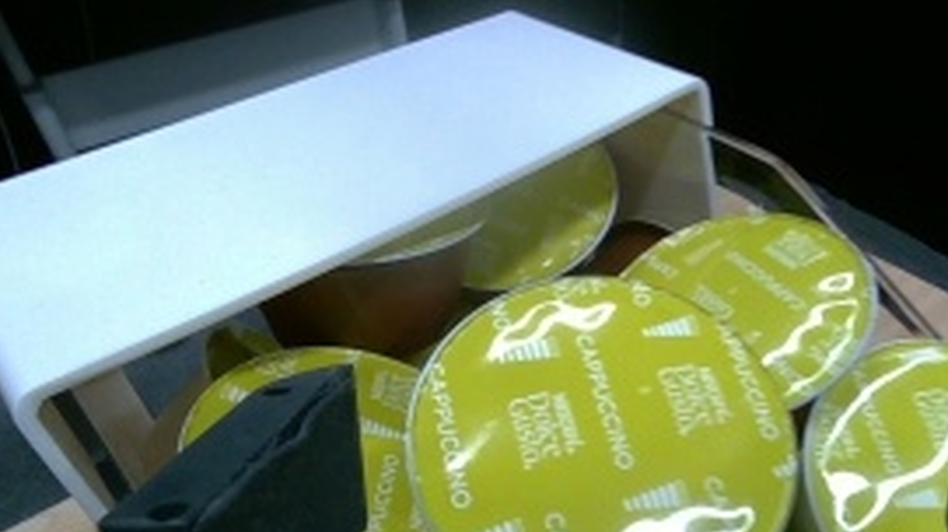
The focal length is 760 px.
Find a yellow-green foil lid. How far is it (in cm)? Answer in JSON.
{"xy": [603, 432], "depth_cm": 10.3}
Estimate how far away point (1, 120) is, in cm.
145.0
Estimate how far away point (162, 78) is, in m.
1.519
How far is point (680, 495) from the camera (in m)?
0.099
